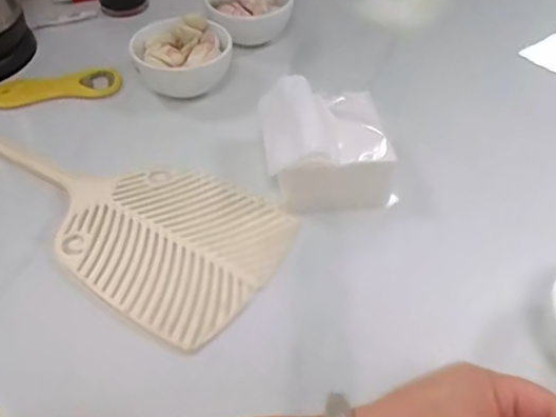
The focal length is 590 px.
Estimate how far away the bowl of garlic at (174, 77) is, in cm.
59.6
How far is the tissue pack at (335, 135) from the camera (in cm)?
48.1
